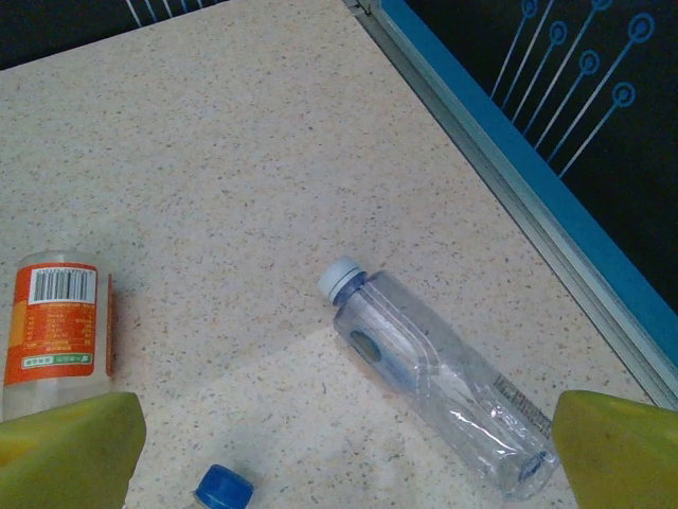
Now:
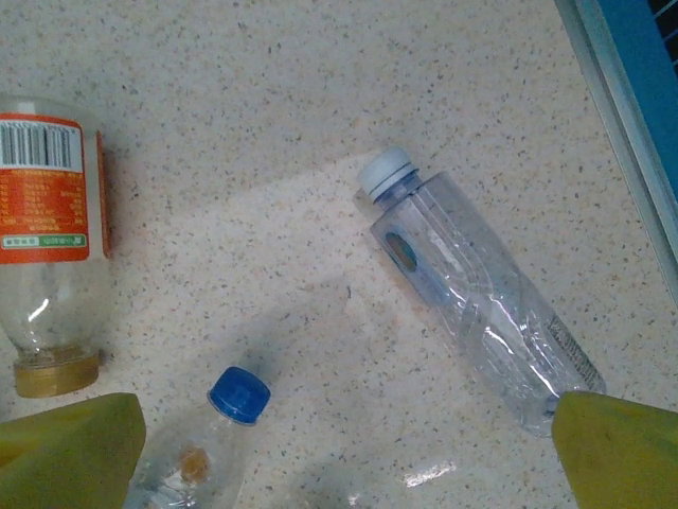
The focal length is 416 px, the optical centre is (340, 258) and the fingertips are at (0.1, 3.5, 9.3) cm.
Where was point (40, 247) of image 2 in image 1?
[53, 364]
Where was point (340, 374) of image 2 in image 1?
[323, 470]
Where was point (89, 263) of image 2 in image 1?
[93, 379]
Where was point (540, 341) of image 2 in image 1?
[492, 402]
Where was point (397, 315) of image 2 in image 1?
[370, 404]
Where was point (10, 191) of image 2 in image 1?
[35, 321]
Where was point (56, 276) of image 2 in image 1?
[64, 390]
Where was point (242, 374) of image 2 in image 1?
[226, 469]
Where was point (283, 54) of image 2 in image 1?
[256, 205]
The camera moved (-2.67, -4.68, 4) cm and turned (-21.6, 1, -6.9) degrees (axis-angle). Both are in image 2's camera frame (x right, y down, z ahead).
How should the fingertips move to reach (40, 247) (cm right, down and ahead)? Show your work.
In image 1: (53, 364)
Lens distortion: small
Without the rotation = (53, 364) rotated by (21.6, -1, 6.9) degrees = (43, 170)
Disparity in y = 170 - 247 = -77 px
Pixels from centre = 170 - 258 = -88 px
Depth = (focal length * move down - pixels from centre * move ahead) / disparity = (416 * (-4.68) - (-88) * 4) / (-77) = (-1946.88 - (-352)) / (-77) = -1594.88 / (-77) = 20.7 cm
Right of the camera: about -15.1 cm
Down from the camera: about -0.6 cm
From the fingertips = (right, down, depth) - fingertips = (-15.1, -0.6, 20.7) - (0.1, 3.5, 9.3) = (-15.2, -4.1, 11.4) cm
Would closing now pinch that exact spot? no
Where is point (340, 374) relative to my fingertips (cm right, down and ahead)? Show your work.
In image 1: (323, 470)
Lens distortion: small
Without the rotation = (323, 470) rotated by (21.6, -1, 6.9) degrees = (304, 294)
Disparity in y = 294 - 374 = -80 px
Pixels from centre = 294 - 258 = 36 px
Depth = (focal length * move down - pixels from centre * move ahead) / disparity = (416 * (-4.68) - 36 * 4) / (-80) = (-1946.88 - 144) / (-80) = -2090.88 / (-80) = 26.1 cm
Right of the camera = (x - centre x) * depth / focal length = (340 - 340) * 26.1 / 416 = 0.0 cm
Down from the camera = (y - centre y) * depth / focal length = (374 - 258) * 26.1 / 416 = 7.3 cm
From the fingertips = (right, down, depth) - fingertips = (0.0, 7.3, 26.1) - (0.1, 3.5, 9.3) = (-0.1, 3.8, 16.8) cm
Would closing now pinch that exact spot? no
